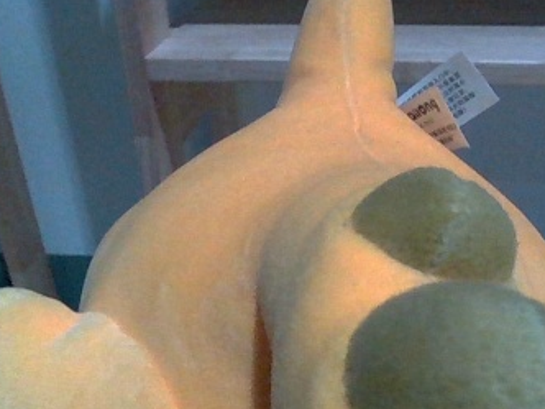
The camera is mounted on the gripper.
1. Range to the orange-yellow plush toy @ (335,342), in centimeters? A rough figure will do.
7 centimeters.
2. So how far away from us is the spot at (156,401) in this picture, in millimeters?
120 millimeters.
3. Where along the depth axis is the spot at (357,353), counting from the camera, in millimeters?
64 millimeters.
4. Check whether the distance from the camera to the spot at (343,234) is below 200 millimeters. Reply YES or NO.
YES.
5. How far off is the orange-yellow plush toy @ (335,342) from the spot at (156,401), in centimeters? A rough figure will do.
6 centimeters.
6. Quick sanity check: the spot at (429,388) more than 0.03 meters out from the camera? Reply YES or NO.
YES.
